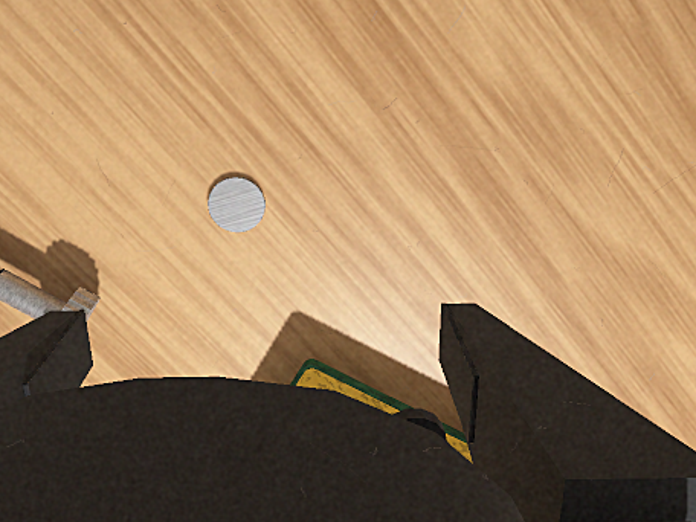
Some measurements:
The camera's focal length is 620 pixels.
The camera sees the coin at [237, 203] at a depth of 0.207 m.
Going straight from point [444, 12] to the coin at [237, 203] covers 0.091 m.
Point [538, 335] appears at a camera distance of 0.236 m.
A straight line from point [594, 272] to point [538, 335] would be 0.031 m long.
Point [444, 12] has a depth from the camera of 0.192 m.
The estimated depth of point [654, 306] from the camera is 0.235 m.
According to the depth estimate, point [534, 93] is 0.203 m from the camera.
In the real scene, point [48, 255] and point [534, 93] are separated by 0.175 m, point to point.
